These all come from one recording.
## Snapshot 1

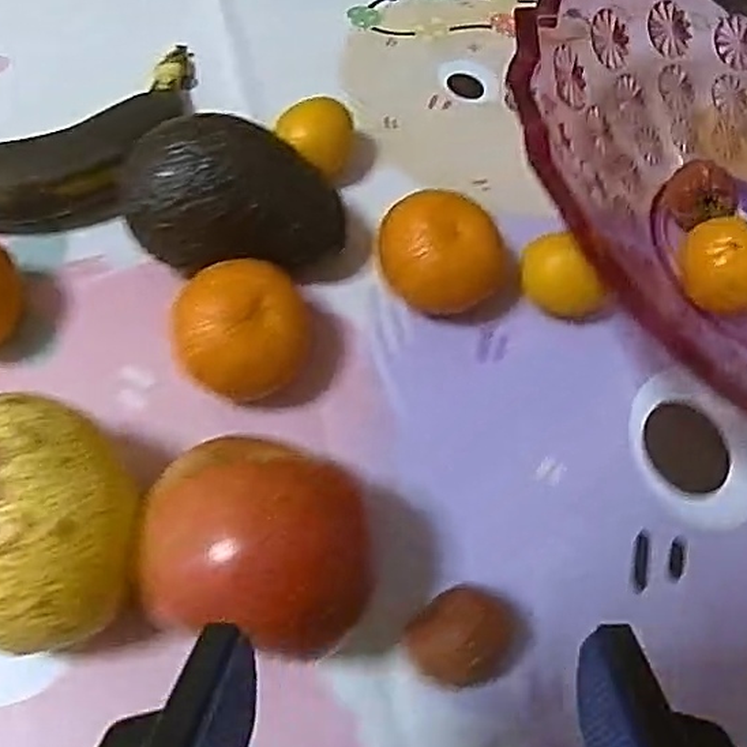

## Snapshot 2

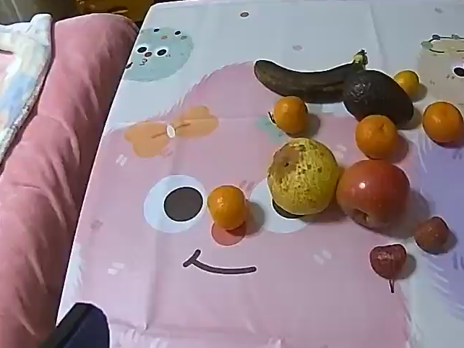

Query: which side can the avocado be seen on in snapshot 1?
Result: Left
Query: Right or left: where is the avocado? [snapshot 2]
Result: Right
